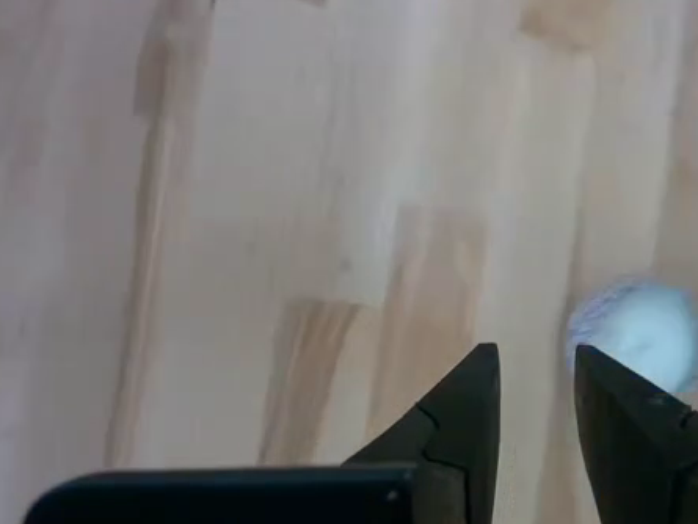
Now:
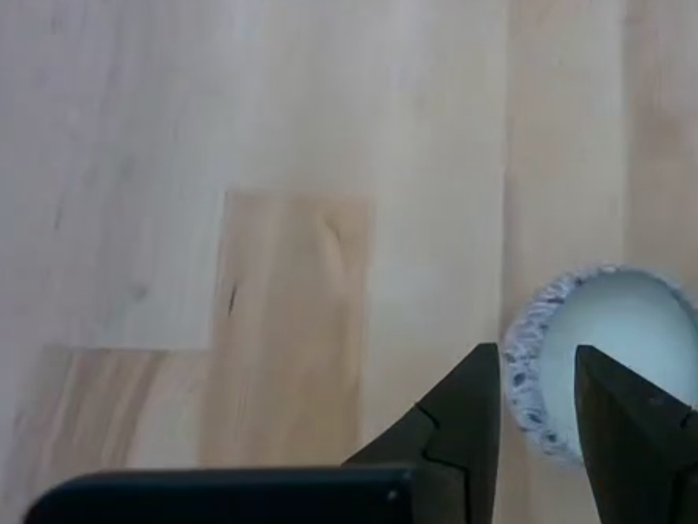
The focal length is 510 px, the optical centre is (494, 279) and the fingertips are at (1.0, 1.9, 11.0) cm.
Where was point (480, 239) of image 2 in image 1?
[557, 252]
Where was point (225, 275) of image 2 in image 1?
[395, 260]
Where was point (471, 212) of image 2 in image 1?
[552, 233]
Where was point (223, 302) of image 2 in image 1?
[393, 277]
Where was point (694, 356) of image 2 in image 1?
[690, 353]
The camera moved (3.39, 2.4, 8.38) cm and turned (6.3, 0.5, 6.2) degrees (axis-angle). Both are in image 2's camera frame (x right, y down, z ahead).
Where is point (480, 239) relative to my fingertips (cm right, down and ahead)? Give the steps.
Match in image 1: (557, 252)
Lens distortion: small
With the camera's turn undone = (557, 252) rotated by (-6.3, -0.5, -6.2) degrees = (552, 302)
Disparity in x = 552 - 480 = 72 px
Pixels from centre = 552 - 494 = 58 px
Depth = (focal length · move right - pixels from centre · move ahead) / disparity = (510 · 3.39 - 58 · 8.38) / 72 = (1728.9 - 486.04) / 72 = 1242.86 / 72 = 17.3 cm
Right of the camera = (x - centre x) · depth / focal length = (480 - 494) · 17.3 / 510 = -0.5 cm
Down from the camera = (y - centre y) · depth / focal length = (239 - 279) · 17.3 / 510 = -1.4 cm
From the fingertips = (right, down, depth) - fingertips = (-0.5, -1.4, 17.3) - (1.0, 1.9, 11.0) = (-1.5, -3.3, 6.3) cm
Between the fingers? no
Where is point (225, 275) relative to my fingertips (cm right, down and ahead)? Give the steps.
Match in image 1: (395, 260)
Lens distortion: small
With the camera's turn undone = (395, 260) rotated by (-6.3, -0.5, -6.2) degrees = (392, 327)
Disparity in x = 392 - 225 = 167 px
Pixels from centre = 392 - 494 = -102 px
Depth = (focal length · move right - pixels from centre · move ahead) / disparity = (510 · 3.39 - (-102) · 8.38) / 167 = (1728.9 - (-854.76)) / 167 = 2583.66 / 167 = 15.5 cm
Right of the camera = (x - centre x) · depth / focal length = (225 - 494) · 15.5 / 510 = -8.2 cm
Down from the camera = (y - centre y) · depth / focal length = (275 - 279) · 15.5 / 510 = -0.1 cm
From the fingertips = (right, down, depth) - fingertips = (-8.2, -0.1, 15.5) - (1.0, 1.9, 11.0) = (-9.2, -2.0, 4.5) cm
Between the fingers? no
